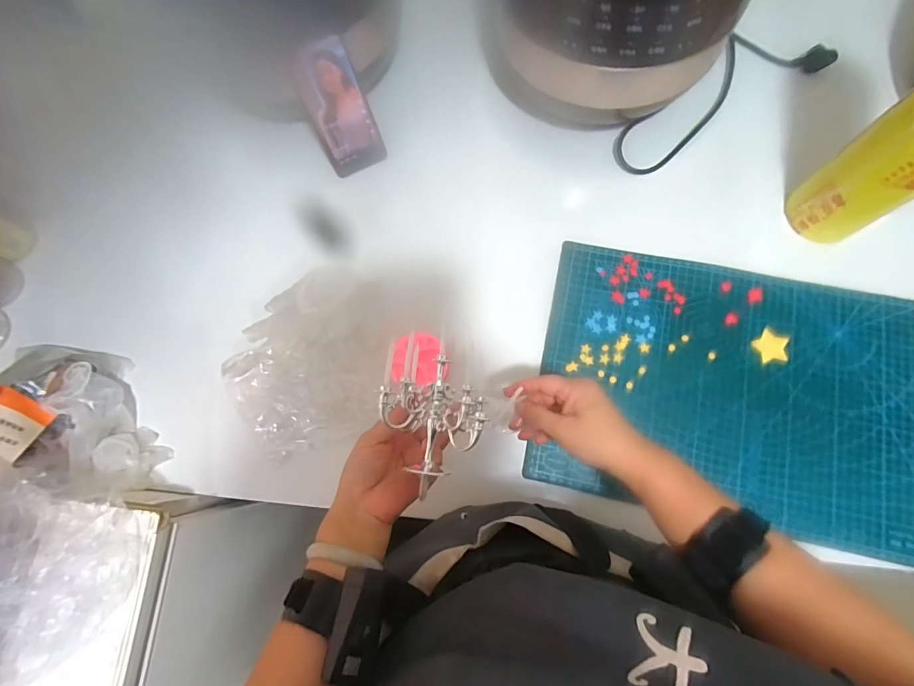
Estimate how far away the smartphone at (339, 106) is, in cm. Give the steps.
Edge pixels: (310, 41), (363, 169)
Physical size across the view ≈ 17.3 cm
Apparent size = √((363 − 310)² + (169 − 41)²) = 139 px
Focal length ≈ 440 px
Distance from the camera = focal length × physical size / apparent size = 440 × 17.3 / 139 = 54.8 cm
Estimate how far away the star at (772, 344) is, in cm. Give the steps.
Edge pixels: (750, 344), (788, 343)
Physical size across the view ≈ 4.6 cm
Apparent size = √((788 − 750)² + (344 − 343)²) = 38 px
Distance from the camera = focal length × physical size / apparent size = 440 × 4.6 / 38 = 53.3 cm
